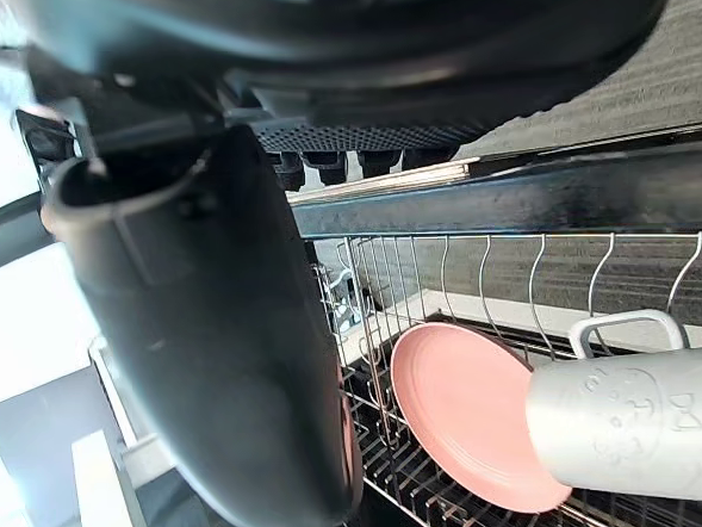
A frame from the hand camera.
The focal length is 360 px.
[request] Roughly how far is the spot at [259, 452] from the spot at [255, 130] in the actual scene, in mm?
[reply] 56mm
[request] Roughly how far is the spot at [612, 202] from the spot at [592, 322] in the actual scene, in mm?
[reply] 149mm
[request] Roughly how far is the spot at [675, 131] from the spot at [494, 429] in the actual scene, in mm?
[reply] 320mm
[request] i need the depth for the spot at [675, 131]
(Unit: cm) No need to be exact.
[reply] 10cm
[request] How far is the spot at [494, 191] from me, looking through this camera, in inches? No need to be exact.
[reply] 5in
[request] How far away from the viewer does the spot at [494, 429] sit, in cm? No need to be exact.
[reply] 34cm
